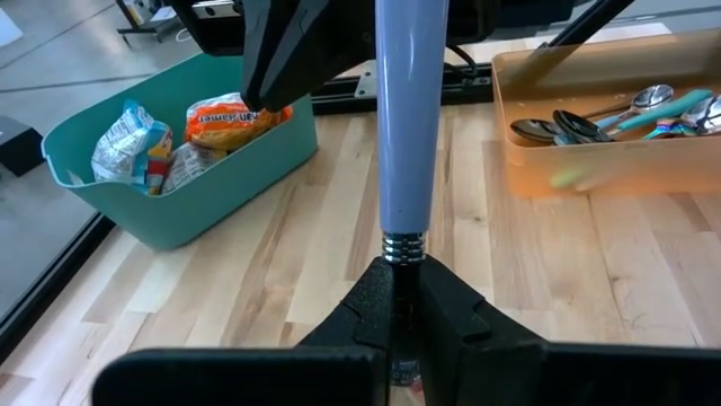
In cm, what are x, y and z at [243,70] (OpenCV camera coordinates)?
(-5.7, -6.5, 17.3)

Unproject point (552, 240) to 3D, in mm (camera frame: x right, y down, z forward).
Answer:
(168, 30, 322)

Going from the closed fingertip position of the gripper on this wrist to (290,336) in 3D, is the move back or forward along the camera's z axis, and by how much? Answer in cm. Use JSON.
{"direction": "forward", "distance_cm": 19.8}

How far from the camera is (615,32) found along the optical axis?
0.534 metres

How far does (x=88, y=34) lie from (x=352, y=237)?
217.52 inches

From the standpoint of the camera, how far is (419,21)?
7.7 centimetres

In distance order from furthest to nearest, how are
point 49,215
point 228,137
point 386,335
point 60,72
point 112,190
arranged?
point 60,72 → point 49,215 → point 228,137 → point 112,190 → point 386,335

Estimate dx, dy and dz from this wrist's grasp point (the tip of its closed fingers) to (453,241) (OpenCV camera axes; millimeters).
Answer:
(74, 14, 234)

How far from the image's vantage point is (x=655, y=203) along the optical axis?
1.079 ft

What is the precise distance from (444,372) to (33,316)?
47.2 cm

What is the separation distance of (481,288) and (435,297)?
24.8cm

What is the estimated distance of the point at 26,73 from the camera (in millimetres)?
3735

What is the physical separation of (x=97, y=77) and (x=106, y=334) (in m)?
3.930

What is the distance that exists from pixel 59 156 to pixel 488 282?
0.445 metres

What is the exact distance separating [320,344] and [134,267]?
1.377 feet

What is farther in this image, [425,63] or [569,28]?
[569,28]

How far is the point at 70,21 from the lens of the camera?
14.745ft

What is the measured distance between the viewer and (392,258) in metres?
0.097

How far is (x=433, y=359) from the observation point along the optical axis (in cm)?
7.3

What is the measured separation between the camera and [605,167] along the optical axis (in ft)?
1.044

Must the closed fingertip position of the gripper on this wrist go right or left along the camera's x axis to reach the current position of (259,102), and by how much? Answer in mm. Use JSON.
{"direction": "left", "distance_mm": 59}

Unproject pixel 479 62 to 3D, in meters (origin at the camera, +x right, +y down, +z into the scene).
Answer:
(0.174, -0.216, 0.546)

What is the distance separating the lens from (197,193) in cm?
37.3

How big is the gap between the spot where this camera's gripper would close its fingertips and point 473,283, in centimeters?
22.1

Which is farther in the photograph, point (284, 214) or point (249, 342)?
point (284, 214)

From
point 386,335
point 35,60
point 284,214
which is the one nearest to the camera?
point 386,335

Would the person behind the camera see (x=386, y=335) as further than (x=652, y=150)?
No
